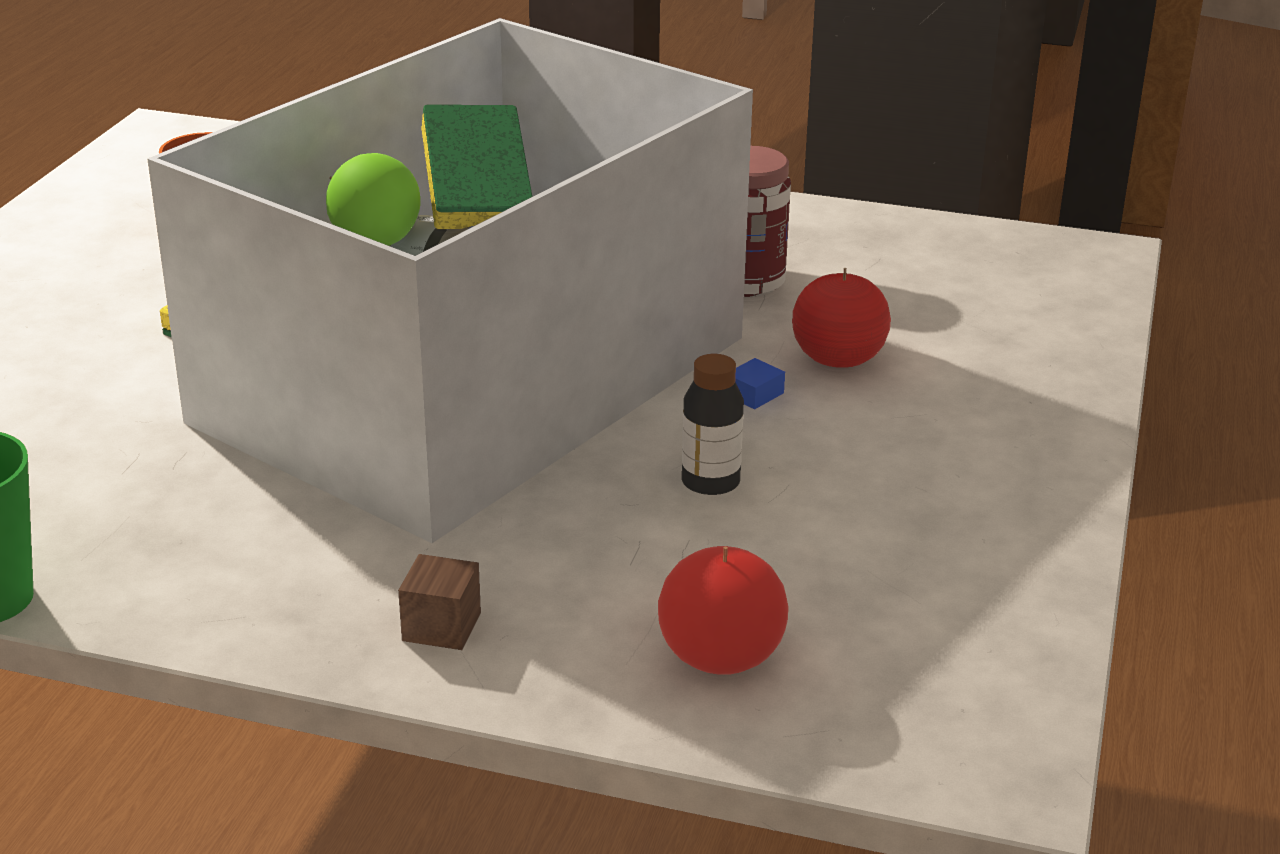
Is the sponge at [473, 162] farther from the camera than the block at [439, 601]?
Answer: Yep
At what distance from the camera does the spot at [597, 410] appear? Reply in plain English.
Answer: 5 feet, roughly.
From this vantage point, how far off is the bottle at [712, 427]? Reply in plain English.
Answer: Approximately 4 feet.
